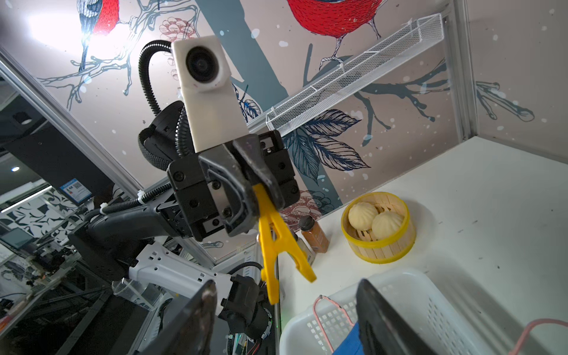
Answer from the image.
Measured from the fingertips, the yellow clothespin at (276, 242) is 0.02 meters away.
